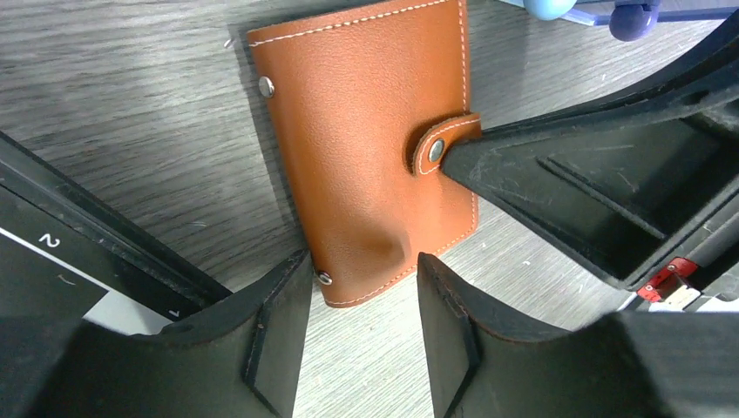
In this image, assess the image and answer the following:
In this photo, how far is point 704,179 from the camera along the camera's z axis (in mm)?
120

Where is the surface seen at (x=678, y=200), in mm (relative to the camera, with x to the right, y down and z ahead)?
(104, -3, 126)

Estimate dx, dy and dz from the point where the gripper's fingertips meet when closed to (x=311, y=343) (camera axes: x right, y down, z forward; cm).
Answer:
(-2.3, 4.2, 1.9)

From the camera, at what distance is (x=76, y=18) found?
0.090m

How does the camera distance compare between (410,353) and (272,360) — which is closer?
(272,360)

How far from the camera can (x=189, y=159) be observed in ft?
0.378

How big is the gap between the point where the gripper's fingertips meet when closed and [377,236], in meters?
0.010

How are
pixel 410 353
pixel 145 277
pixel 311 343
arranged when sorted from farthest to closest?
pixel 410 353 → pixel 311 343 → pixel 145 277

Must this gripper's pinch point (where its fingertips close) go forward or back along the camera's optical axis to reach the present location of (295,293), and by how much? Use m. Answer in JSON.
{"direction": "back", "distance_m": 0.037}

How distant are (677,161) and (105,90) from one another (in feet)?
0.575

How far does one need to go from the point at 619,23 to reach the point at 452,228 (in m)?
0.127

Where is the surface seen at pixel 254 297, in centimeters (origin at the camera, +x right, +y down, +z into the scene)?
(-2.8, 2.1, 9.2)

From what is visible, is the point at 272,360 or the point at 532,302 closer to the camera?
the point at 272,360

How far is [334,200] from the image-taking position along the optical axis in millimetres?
133

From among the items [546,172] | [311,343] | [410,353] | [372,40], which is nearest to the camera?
[372,40]

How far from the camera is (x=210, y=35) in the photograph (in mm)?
108

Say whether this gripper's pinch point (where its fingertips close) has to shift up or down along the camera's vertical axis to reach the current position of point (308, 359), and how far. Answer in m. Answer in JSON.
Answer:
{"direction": "down", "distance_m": 0.049}

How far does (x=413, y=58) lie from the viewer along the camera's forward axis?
0.429 ft

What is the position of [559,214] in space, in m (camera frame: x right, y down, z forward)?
(0.074, 0.002, 0.145)

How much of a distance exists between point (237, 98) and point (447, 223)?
10.2 centimetres

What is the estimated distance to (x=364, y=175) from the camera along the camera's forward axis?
0.135 m

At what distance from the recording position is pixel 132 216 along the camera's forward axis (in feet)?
0.361

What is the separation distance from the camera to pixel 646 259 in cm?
12.9

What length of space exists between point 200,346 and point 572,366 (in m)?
0.046

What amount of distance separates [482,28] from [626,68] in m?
0.167

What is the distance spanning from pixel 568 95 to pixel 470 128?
0.124 metres

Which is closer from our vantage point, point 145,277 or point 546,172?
point 145,277
